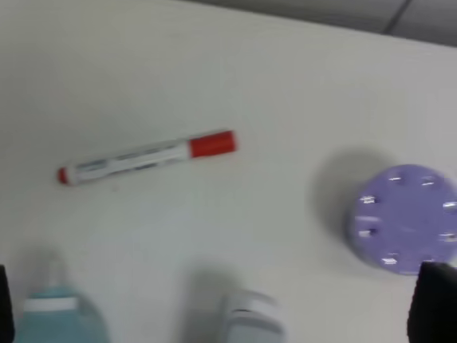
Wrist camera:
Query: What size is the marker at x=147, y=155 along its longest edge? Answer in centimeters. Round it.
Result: 14 cm
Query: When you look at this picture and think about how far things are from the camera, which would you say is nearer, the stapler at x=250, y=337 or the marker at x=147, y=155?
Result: the stapler
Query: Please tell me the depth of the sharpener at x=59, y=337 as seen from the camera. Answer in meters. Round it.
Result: 0.33 m
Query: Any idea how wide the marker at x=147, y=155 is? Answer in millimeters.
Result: 17 mm
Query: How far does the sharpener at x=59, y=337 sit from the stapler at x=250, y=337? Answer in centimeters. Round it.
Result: 13 cm
